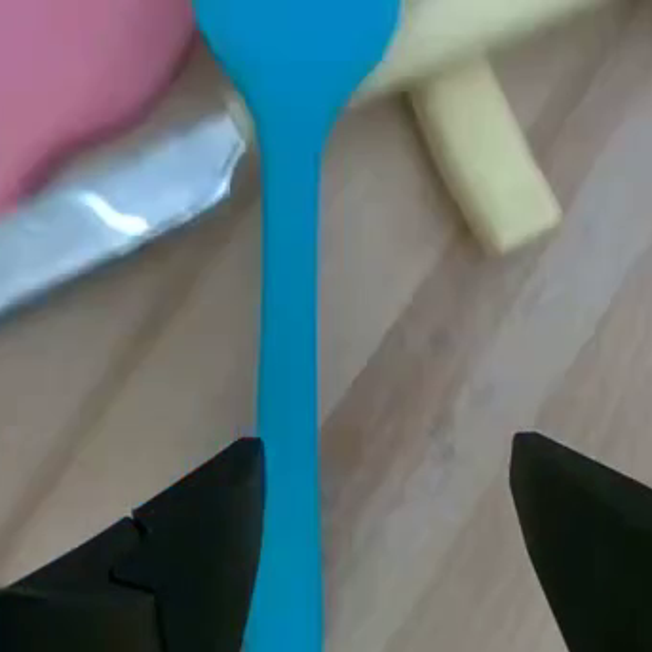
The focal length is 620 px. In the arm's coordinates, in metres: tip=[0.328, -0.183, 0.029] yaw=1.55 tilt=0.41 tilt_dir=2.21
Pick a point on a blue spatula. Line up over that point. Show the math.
Blue spatula: pixel (297, 48)
Where the gripper would land: (327, 421)
Offset right in the picture ≈ -0.014 m
Offset up in the picture ≈ 0.069 m
Picture right, in the arm's axes = (cos(yaw), sin(yaw)) = (cos(1.55), sin(1.55)) = (0.021, 1.000)
Picture up, in the arm's axes = (-sin(yaw), cos(yaw)) = (-1.000, 0.021)
Move = offset right · picture right + offset up · picture up = -0.014 · (0.021, 1.000) + 0.069 · (-1.000, 0.021) = (-0.069, -0.013) m
Goal = tip + move = (0.328, -0.183) + (-0.069, -0.013) = (0.259, -0.196) m
Distance to move = √((-0.069)² + (-0.013)²) = 0.070 m
Already lined up (within 0.02 m)? 0.070 ≥ 0.02, so no
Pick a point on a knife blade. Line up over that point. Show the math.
Knife blade: pixel (154, 187)
Where the gripper would land: (327, 421)
Offset right in the picture ≈ -0.037 m
Offset up in the picture ≈ 0.048 m
Picture right, in the arm's axes = (cos(yaw), sin(yaw)) = (cos(1.55), sin(1.55)) = (0.021, 1.000)
Picture up, in the arm's axes = (-sin(yaw), cos(yaw)) = (-1.000, 0.021)
Move = offset right · picture right + offset up · picture up = -0.037 · (0.021, 1.000) + 0.048 · (-1.000, 0.021) = (-0.049, -0.036) m
Goal = tip + move = (0.328, -0.183) + (-0.049, -0.036) = (0.279, -0.219) m
Distance to move = √((-0.049)² + (-0.036)²) = 0.061 m
Already lined up (within 0.02 m)? 0.061 ≥ 0.02, so no
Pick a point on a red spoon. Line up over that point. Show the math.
Red spoon: pixel (75, 59)
Where the gripper would land: (327, 421)
Offset right in the picture ≈ -0.051 m
Offset up in the picture ≈ 0.072 m
Picture right, in the arm's axes = (cos(yaw), sin(yaw)) = (cos(1.55), sin(1.55)) = (0.021, 1.000)
Picture up, in the arm's axes = (-sin(yaw), cos(yaw)) = (-1.000, 0.021)
Move = offset right · picture right + offset up · picture up = -0.051 · (0.021, 1.000) + 0.072 · (-1.000, 0.021) = (-0.073, -0.049) m
Goal = tip + move = (0.328, -0.183) + (-0.073, -0.049) = (0.255, -0.232) m
Distance to move = √((-0.073)² + (-0.049)²) = 0.088 m
Already lined up (within 0.02 m)? 0.088 ≥ 0.02, so no
